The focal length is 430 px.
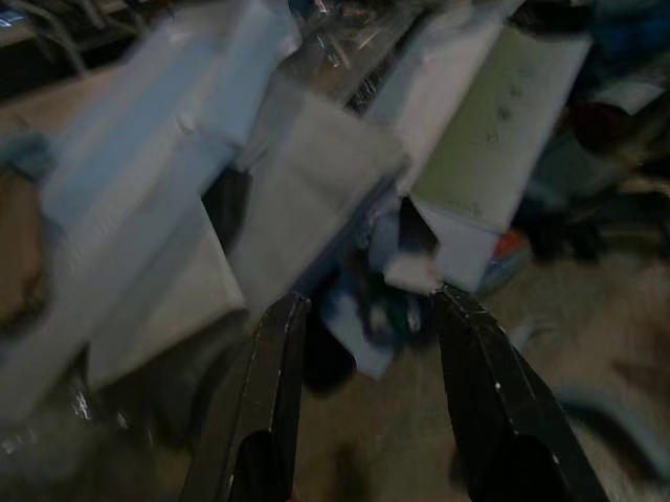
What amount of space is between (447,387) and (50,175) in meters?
0.187

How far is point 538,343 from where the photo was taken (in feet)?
0.590

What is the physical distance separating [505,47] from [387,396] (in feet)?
0.602

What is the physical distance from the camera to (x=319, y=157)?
0.159m

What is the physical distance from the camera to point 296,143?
16.6 centimetres

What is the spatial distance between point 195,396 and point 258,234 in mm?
62

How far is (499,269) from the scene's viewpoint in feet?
0.669

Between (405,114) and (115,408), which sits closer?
(115,408)

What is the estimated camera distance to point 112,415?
152mm

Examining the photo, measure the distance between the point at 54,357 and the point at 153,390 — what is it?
35mm

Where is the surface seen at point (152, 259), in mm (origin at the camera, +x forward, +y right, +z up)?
(160, -70, -4)

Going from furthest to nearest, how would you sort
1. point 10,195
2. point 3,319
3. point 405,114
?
1. point 405,114
2. point 10,195
3. point 3,319

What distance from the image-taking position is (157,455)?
0.162 m

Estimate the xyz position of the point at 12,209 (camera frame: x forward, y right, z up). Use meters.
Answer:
(0.170, -0.131, 0.016)

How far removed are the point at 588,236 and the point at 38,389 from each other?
9.56 inches

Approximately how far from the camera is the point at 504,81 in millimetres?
211

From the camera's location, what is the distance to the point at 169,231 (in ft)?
0.531

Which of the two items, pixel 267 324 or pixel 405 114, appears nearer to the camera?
pixel 267 324

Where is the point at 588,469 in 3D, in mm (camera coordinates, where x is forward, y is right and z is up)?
(62, 36, -32)

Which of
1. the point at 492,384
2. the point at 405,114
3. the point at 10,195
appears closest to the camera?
the point at 492,384

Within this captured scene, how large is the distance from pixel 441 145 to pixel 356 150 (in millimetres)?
65

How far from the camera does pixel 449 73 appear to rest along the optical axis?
0.720 ft

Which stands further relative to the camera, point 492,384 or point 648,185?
point 648,185
